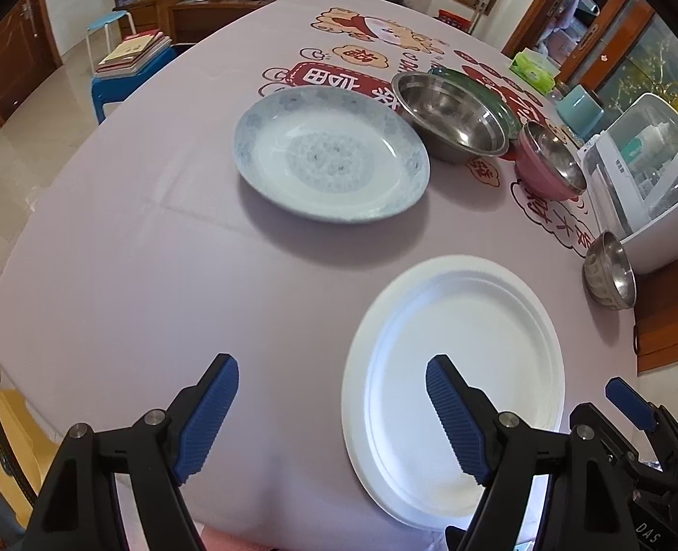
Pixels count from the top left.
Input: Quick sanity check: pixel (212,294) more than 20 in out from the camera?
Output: no
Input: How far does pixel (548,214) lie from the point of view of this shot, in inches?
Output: 13.0 in
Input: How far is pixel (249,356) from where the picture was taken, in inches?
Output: 7.4 in
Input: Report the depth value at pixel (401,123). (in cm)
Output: 27.1 cm
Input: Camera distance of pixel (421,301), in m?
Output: 0.220 m
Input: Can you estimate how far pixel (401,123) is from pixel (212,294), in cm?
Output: 24.3 cm
